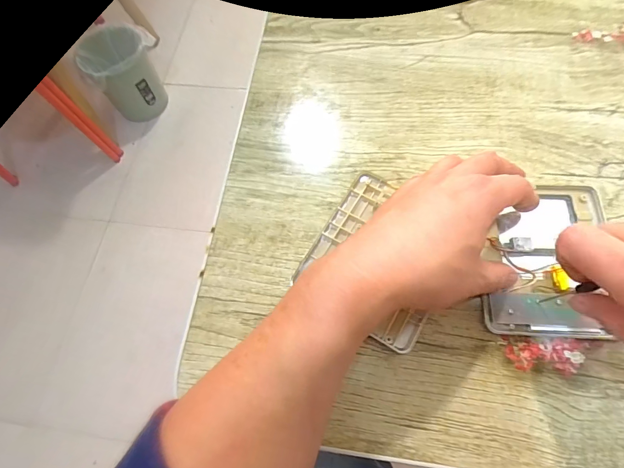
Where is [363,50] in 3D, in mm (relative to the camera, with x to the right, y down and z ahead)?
(55, -198, 380)

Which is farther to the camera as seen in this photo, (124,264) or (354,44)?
(124,264)

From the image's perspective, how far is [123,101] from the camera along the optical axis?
1.184m

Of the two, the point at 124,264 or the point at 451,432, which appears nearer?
the point at 451,432

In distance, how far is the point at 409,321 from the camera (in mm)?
270

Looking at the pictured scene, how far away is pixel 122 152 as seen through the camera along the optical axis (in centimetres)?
126.7

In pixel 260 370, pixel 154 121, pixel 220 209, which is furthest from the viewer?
pixel 154 121

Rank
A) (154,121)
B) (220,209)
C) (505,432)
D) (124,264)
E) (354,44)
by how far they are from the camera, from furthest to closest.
(154,121), (124,264), (354,44), (220,209), (505,432)

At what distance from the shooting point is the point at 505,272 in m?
0.251

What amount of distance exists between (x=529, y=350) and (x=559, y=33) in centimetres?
34.0

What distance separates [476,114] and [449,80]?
47mm

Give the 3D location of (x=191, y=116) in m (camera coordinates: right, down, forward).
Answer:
(-0.446, -0.437, 1.299)

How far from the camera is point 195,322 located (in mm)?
277

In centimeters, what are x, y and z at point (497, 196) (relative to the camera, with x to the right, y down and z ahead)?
(11.8, -2.4, 22.4)

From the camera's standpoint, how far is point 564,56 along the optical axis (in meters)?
0.368

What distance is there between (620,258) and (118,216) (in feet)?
4.066

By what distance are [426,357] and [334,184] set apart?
16.3 cm

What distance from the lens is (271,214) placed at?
31.5cm

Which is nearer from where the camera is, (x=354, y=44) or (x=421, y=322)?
(x=421, y=322)

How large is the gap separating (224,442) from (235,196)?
20.3cm

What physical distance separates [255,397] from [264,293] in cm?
10.7

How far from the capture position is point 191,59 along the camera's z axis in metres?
1.409

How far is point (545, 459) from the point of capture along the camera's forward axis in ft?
0.763
